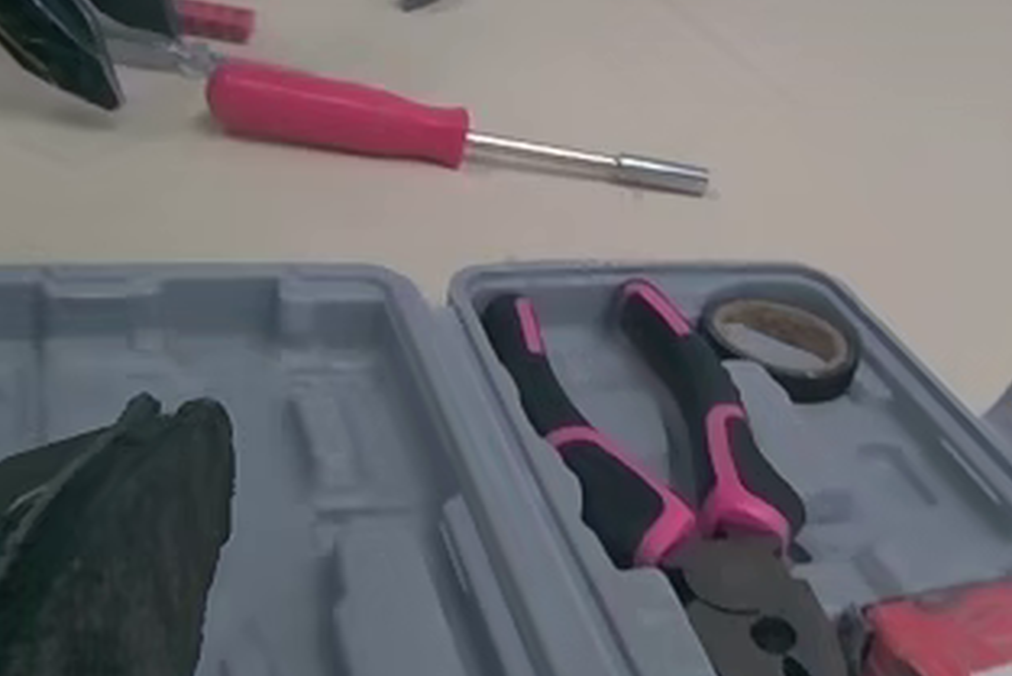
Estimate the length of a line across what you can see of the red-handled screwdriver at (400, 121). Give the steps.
Real size: about 17.0 cm
Opposite edges: (209, 92), (701, 168)
Apparent size = sqrt((701 - 209)^2 + (168 - 92)^2) = 498 px
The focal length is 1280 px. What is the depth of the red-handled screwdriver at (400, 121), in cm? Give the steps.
Depth = focal length * real size / apparent size = 1280 * 17.0 / 498 = 43.7 cm
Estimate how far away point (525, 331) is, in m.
0.317
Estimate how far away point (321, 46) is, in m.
0.503
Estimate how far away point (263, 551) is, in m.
0.245
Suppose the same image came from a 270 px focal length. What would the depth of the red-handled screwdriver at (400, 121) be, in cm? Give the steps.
Depth = focal length * real size / apparent size = 270 * 17.0 / 498 = 9.2 cm
